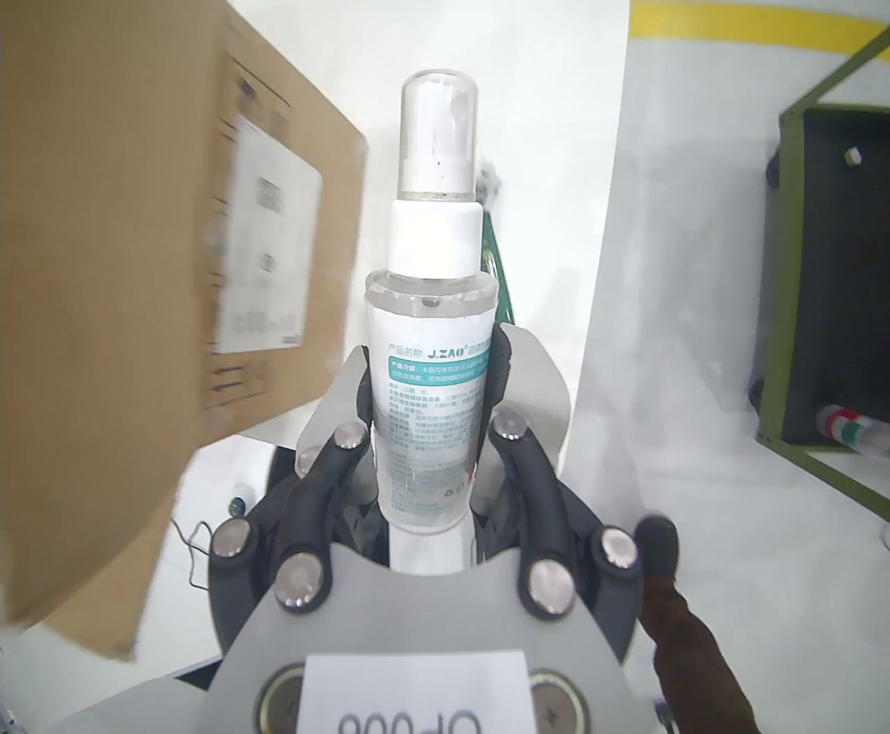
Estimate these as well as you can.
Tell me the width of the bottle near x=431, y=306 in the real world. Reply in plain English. The real-world width of the bottle near x=431, y=306 is close to 1.5 in.
